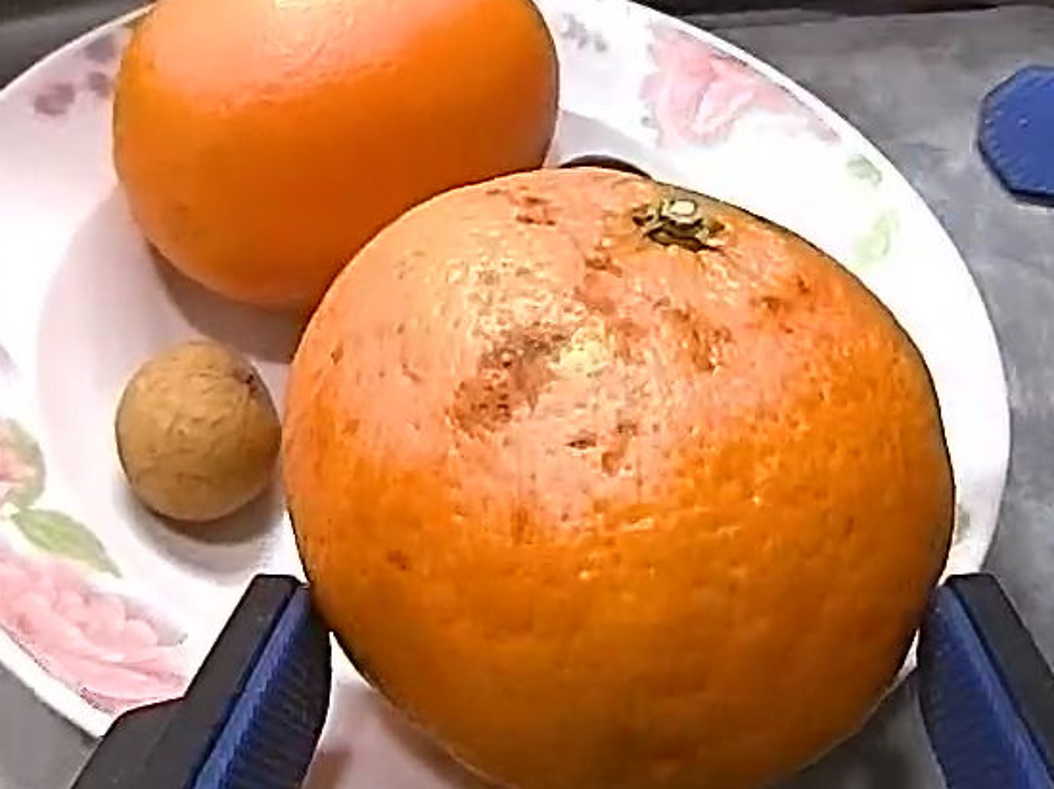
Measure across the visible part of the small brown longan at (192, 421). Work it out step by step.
Actual size ≈ 2.6 cm
Endpoints: (165, 352), (232, 521)
Apparent size = √((232 - 165)² + (521 - 352)²) = 182 px
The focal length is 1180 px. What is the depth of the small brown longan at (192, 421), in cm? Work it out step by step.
Distance = focal length · actual size / apparent size = 1180 · 2.6 / 182 = 16.9 cm
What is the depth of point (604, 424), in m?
0.10
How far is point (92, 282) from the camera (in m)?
0.18
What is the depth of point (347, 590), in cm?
10.6
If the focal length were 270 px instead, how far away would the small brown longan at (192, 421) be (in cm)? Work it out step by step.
Distance = focal length · actual size / apparent size = 270 · 2.6 / 182 = 3.9 cm
